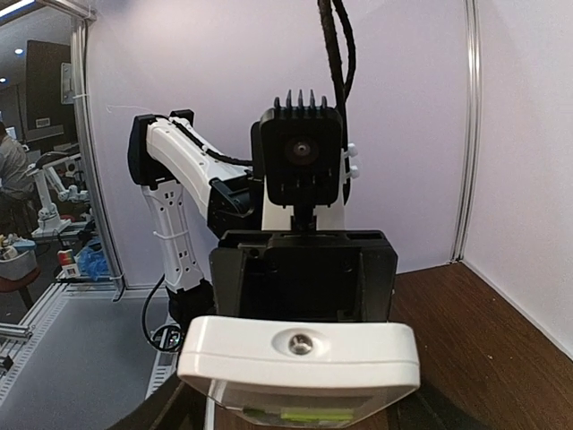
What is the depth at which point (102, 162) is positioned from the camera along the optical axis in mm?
638

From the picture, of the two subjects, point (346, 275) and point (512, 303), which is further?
point (512, 303)

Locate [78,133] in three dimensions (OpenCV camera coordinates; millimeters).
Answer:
(-509, -189, 590)

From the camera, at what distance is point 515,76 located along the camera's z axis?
22.08 inches

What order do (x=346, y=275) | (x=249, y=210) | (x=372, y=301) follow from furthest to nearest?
1. (x=249, y=210)
2. (x=346, y=275)
3. (x=372, y=301)

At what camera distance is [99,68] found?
0.561m

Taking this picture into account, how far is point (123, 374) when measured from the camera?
1.550 feet

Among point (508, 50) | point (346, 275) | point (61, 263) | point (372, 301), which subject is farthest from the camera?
point (61, 263)

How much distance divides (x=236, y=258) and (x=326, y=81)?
616 mm

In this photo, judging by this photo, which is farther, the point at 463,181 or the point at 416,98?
the point at 463,181

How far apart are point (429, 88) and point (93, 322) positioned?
3.443ft

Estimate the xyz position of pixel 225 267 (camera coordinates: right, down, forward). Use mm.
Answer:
(-33, 27, 148)

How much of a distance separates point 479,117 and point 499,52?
0.204 m

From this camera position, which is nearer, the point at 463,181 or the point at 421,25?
the point at 421,25

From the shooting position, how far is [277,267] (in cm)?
16.2

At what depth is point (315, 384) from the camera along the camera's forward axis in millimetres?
54

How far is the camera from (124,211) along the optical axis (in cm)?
69.0

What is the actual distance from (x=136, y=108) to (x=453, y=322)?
86.7cm

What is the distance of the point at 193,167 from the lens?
1.078ft

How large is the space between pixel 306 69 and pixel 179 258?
1.608ft

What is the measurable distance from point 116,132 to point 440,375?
33.81 inches

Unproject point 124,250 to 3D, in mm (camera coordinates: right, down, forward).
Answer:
(-443, 100, 723)

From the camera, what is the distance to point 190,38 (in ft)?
1.899
